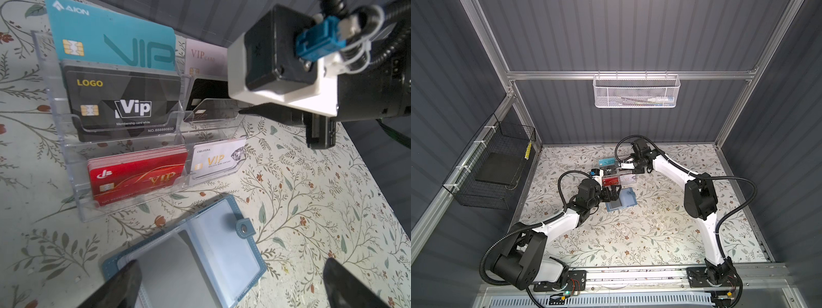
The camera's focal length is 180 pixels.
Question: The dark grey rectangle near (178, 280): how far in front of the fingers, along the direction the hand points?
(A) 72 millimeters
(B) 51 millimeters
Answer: (B)

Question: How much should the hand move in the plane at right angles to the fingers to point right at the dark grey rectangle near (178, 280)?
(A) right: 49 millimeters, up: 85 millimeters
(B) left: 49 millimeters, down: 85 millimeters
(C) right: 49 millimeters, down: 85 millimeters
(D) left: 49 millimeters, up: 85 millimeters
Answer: (B)

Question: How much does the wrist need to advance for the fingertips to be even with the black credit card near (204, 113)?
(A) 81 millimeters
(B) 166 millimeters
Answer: (B)

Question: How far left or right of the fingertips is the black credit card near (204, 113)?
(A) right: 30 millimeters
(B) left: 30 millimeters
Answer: (B)

